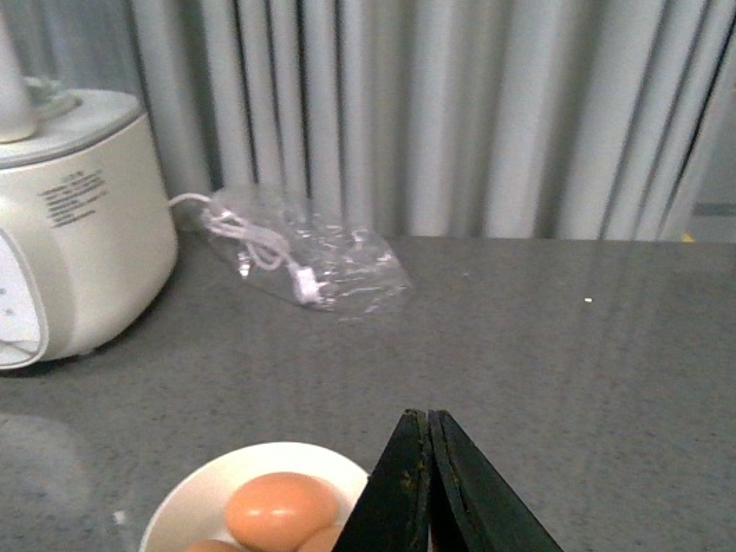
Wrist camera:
the spot at pixel (308, 454) z-depth: 296 mm
the spot at pixel (316, 50) distance to camera: 524 mm
spatial distance the spot at pixel (431, 201) to the spot at pixel (308, 454): 390 mm
farther from camera (the spot at pixel (431, 201) vs the spot at pixel (40, 455)): the spot at pixel (431, 201)
3D distance between the spot at pixel (40, 455) and the spot at pixel (352, 451): 203 mm
the spot at pixel (352, 451) vs the spot at pixel (162, 337) farther: the spot at pixel (162, 337)
lens-to-spot at pixel (7, 273) distance: 352 mm
dist the spot at pixel (162, 337) to the spot at pixel (316, 50): 297 mm
